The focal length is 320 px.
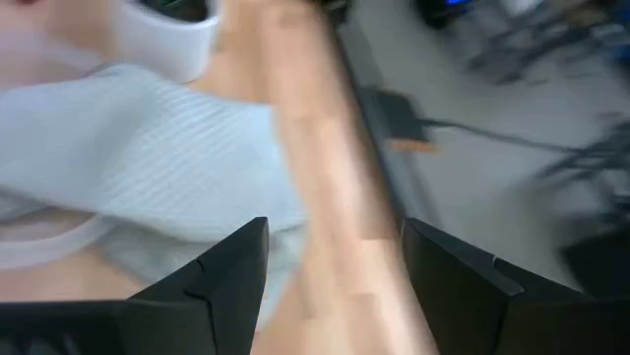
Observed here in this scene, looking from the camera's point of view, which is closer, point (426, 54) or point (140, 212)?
point (140, 212)

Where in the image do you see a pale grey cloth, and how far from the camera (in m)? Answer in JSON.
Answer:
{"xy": [148, 129], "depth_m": 0.226}

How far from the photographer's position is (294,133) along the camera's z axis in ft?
1.248

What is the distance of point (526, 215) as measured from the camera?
219.1 centimetres

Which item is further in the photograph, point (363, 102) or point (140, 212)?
point (363, 102)

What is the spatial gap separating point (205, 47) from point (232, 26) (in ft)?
0.419

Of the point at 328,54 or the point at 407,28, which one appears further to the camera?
the point at 407,28

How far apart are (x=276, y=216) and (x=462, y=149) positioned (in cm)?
229.2

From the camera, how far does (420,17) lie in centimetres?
321.3

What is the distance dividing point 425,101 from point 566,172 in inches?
60.64

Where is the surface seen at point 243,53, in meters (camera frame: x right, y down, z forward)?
(-0.089, -0.159, 0.412)

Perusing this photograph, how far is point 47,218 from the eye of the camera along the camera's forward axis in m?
0.223

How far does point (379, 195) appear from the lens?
39.2cm

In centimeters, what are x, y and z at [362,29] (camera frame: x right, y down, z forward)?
(39.3, -116.5, 251.8)

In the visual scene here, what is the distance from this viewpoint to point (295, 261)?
29.6 cm

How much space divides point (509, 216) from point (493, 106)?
123.5 centimetres

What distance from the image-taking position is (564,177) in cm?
273.5

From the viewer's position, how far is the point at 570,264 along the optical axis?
6.553ft
